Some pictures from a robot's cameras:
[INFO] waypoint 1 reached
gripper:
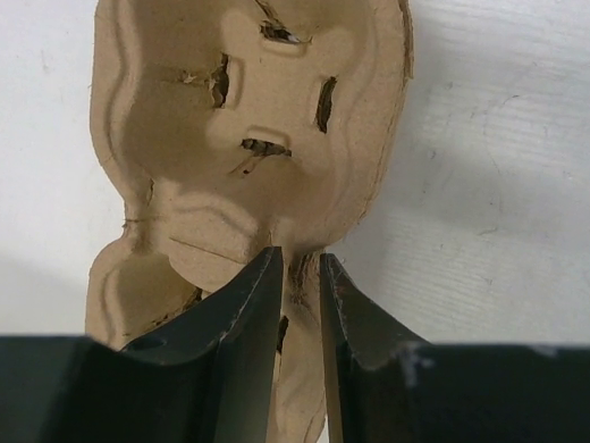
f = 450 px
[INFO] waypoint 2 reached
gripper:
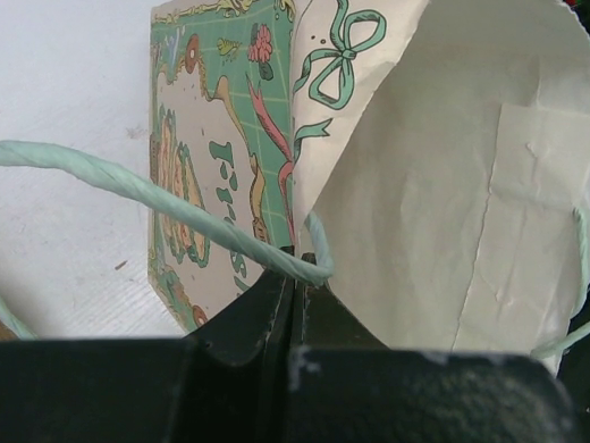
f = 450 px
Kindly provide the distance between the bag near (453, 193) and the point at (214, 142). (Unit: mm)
125
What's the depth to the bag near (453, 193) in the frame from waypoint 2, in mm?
228
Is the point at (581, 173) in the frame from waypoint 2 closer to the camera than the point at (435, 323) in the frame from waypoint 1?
Yes
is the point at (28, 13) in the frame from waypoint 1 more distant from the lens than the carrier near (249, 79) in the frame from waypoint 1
Yes
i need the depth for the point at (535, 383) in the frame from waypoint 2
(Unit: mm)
31
